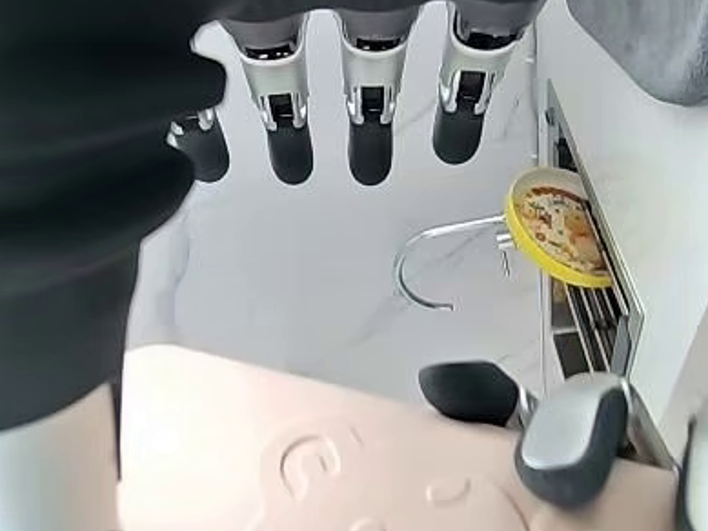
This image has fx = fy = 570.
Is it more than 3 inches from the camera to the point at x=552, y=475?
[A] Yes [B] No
[A] Yes
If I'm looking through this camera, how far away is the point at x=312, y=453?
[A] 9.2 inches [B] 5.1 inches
[B] 5.1 inches
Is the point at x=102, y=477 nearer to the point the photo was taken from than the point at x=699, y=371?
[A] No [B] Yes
[B] Yes
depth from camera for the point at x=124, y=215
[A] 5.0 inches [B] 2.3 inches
[B] 2.3 inches
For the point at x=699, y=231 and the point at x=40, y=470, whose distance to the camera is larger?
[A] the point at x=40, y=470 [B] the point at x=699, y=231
[B] the point at x=699, y=231
